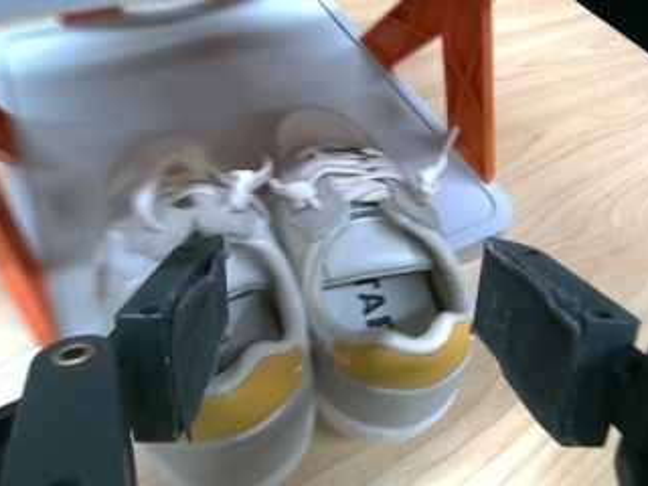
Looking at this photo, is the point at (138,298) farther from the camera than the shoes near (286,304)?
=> no
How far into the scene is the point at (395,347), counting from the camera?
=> 0.12 m
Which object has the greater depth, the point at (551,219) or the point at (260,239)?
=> the point at (551,219)
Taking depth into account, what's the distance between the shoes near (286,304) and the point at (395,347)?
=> 0.04 m
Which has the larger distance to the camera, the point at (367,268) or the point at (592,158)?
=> the point at (592,158)
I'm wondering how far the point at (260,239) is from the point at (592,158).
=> 0.25 m
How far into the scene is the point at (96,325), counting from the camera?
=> 0.19 m
